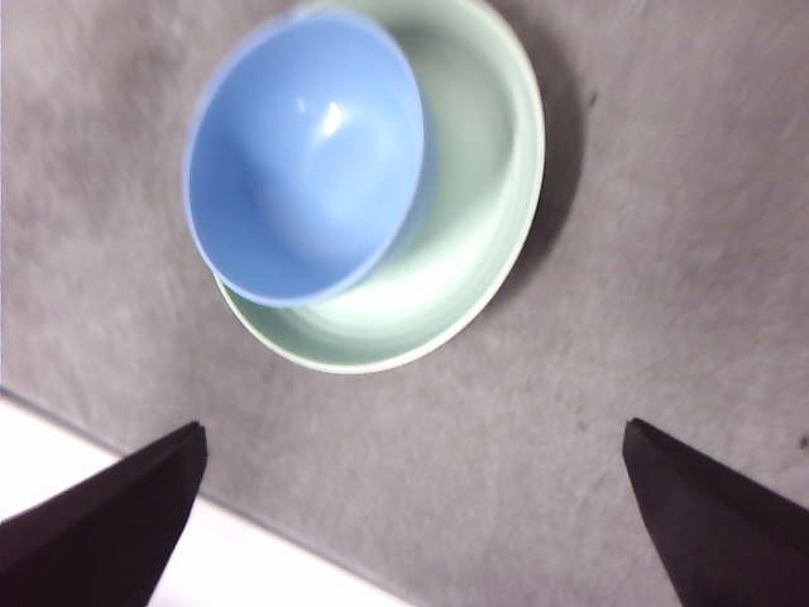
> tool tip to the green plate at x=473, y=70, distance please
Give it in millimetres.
224 mm
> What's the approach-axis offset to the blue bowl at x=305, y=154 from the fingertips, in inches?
9.1 in
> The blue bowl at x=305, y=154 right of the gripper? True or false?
False
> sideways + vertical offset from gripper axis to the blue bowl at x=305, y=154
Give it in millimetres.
63 mm to the left; 32 mm up
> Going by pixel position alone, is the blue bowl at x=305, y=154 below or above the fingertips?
Above
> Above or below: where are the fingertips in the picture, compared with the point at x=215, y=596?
Above
